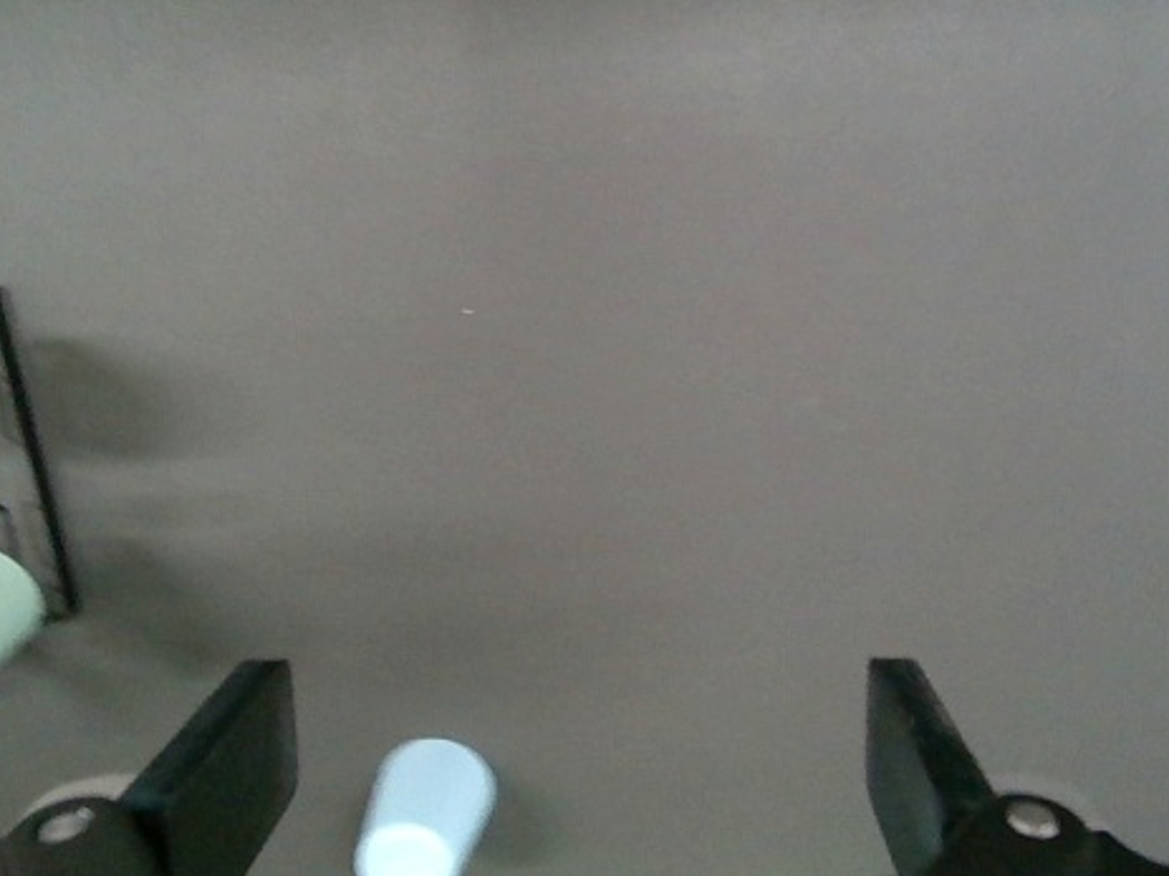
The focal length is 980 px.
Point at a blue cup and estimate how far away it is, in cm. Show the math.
Position in the image: (425, 819)
Opposite edges: (366, 803), (479, 845)
Size in pixels = √((479 - 366)² + (845 - 803)²) = 121 px
Real size ≈ 7.8 cm
Depth = focal length · real size / size in pixels = 980 · 7.8 / 121 = 63.2 cm
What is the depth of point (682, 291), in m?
0.618
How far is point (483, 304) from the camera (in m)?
0.621
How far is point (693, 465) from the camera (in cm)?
63.5
